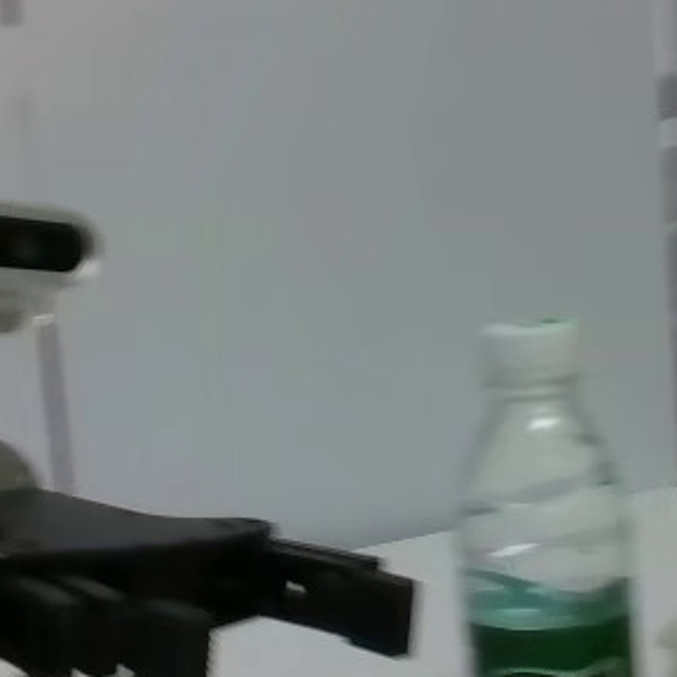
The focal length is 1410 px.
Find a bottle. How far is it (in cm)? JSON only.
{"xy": [546, 528], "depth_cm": 46.4}
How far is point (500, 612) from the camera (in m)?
0.467
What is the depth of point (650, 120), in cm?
94.3
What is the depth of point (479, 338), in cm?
92.1
